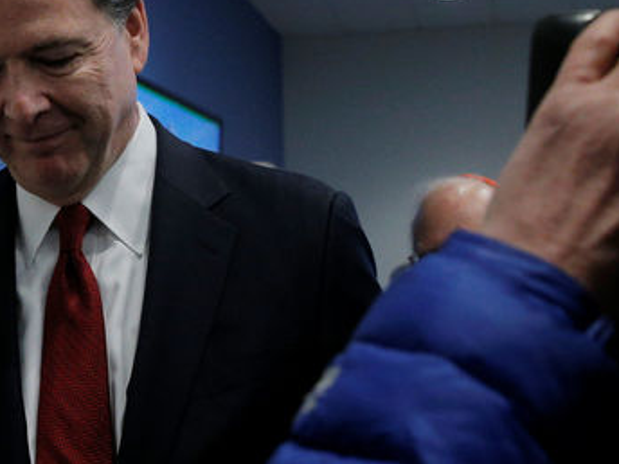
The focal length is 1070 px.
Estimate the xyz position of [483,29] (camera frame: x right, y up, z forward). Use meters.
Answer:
(1.15, 1.34, 7.16)

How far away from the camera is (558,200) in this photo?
0.43m

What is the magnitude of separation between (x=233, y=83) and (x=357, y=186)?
4.91 ft

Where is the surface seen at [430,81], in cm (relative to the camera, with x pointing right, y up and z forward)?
(81, 100, 719)

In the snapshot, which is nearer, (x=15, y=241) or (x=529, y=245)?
(x=529, y=245)

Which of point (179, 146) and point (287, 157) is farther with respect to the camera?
point (287, 157)

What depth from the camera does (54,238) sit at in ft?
4.12

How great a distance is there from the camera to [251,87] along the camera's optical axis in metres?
6.40

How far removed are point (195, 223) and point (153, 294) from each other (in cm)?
10

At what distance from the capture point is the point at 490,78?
713cm

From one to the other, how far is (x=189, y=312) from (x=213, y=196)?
0.51 ft

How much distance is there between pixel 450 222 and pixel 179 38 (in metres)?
3.00

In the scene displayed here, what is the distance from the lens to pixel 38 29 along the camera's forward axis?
123 centimetres

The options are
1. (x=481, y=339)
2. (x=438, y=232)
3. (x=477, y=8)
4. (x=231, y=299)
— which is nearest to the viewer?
(x=481, y=339)

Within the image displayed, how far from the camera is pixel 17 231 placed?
1265 mm

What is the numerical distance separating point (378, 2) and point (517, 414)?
6.34 m

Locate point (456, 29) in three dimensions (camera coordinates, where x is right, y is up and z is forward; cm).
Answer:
(98, 134, 719)

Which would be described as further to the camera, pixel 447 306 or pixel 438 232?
pixel 438 232

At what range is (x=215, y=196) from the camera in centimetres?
125

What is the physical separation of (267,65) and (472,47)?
1398mm

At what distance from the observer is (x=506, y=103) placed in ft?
23.2

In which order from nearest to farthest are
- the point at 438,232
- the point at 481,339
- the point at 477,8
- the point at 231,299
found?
1. the point at 481,339
2. the point at 231,299
3. the point at 438,232
4. the point at 477,8

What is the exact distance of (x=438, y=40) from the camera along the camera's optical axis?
7.21 metres
